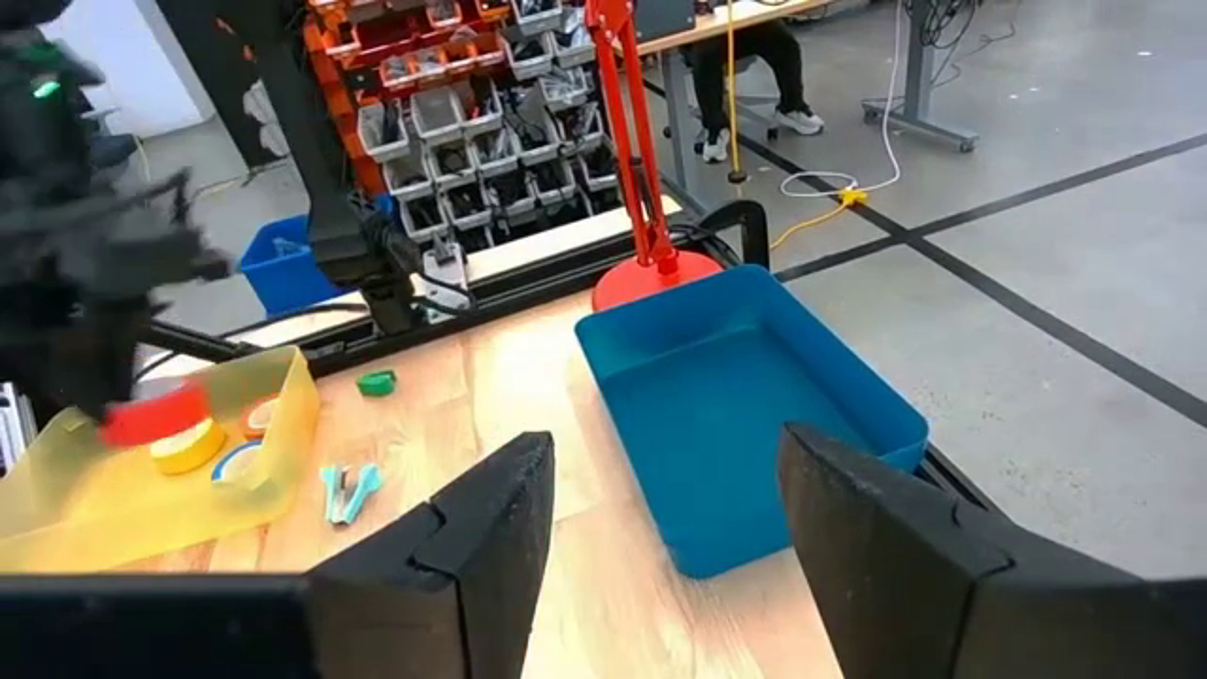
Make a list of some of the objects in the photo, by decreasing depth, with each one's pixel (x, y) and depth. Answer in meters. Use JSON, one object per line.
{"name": "gray storage bin", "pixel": [566, 187], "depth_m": 2.492}
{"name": "gray storage bin", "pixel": [521, 204], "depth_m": 2.458}
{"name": "gray storage bin", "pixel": [466, 208], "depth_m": 2.414}
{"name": "gray storage bin", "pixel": [496, 151], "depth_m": 2.374}
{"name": "gray storage bin", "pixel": [449, 166], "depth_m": 2.355}
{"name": "gray storage bin", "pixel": [561, 89], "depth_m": 2.313}
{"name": "gray storage bin", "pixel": [478, 117], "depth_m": 2.262}
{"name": "gray storage bin", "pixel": [434, 114], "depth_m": 2.249}
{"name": "gray storage bin", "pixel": [529, 68], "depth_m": 2.230}
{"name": "red desk lamp", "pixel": [657, 266], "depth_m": 0.673}
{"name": "yellow tape roll", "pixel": [193, 447], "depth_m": 0.596}
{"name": "yellow translucent bin", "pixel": [74, 502], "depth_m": 0.586}
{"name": "blue plastic bin", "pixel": [700, 381], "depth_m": 0.563}
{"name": "light blue clip", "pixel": [370, 481], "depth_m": 0.528}

